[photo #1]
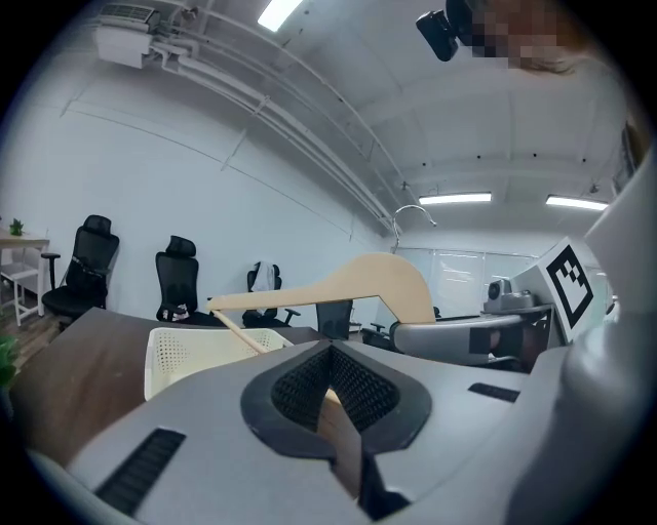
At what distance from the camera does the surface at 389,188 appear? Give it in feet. About 9.5 ft.
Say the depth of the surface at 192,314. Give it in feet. About 4.0 ft.
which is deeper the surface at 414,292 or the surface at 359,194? The surface at 359,194.
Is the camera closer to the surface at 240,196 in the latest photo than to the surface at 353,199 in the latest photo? Yes.
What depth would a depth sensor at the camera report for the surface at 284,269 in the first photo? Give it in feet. About 7.0 ft.
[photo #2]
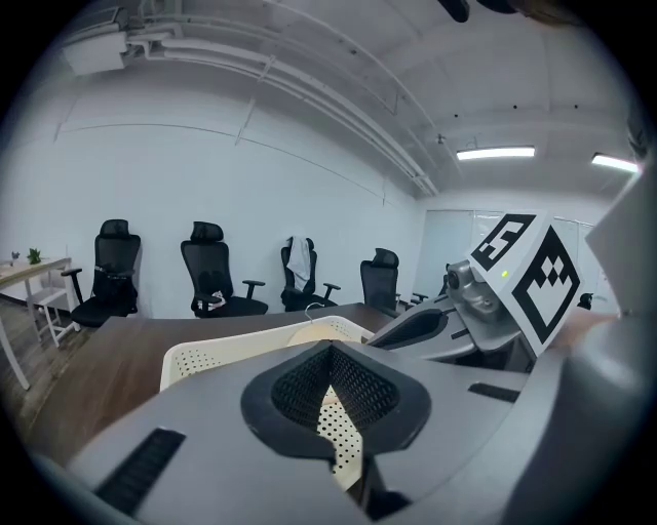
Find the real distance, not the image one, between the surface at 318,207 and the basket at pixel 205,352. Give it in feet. About 6.4 ft.
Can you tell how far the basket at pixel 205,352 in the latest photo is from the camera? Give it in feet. About 0.6 ft.
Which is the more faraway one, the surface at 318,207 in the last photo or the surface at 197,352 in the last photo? The surface at 318,207 in the last photo.
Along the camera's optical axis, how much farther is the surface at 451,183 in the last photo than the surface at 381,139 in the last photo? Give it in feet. About 2.8 ft.
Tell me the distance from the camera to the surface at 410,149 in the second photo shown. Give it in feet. About 8.3 ft.
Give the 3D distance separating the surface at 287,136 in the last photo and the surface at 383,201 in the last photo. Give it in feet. About 6.3 ft.
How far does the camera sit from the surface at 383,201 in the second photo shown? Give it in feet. About 8.7 ft.
